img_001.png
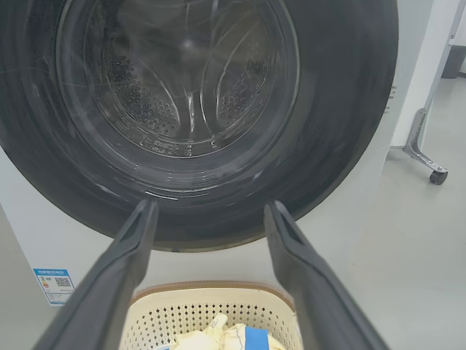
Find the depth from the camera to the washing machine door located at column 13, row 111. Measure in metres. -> Around 0.314 m
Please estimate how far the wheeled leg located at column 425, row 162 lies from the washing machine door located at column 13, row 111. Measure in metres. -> Around 1.275 m
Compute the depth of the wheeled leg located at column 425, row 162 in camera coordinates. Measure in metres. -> Around 1.118 m
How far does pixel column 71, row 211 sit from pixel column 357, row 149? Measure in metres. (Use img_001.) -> Around 0.392 m
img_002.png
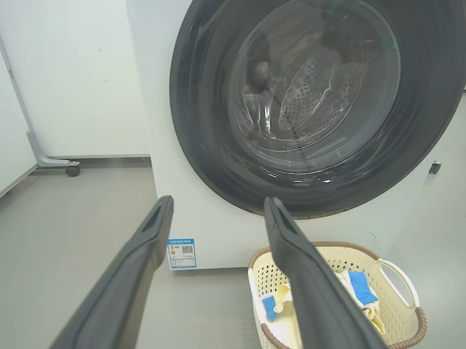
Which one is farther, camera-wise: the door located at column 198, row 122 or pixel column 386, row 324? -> Pixel column 386, row 324
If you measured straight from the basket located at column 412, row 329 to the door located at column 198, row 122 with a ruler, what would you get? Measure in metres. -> Around 0.505 m
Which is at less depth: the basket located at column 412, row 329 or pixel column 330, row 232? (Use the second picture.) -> The basket located at column 412, row 329
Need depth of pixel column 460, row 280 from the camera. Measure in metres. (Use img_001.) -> Around 0.706 m
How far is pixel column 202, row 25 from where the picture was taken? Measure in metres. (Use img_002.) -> Around 0.329 m
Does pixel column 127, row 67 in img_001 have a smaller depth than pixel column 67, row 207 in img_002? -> Yes
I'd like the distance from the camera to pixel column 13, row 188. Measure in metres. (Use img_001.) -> Around 0.394 m
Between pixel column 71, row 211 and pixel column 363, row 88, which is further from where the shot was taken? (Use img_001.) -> Pixel column 71, row 211
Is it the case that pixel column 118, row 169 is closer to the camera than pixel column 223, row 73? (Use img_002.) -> No
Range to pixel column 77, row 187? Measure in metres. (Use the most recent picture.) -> Around 1.001 m
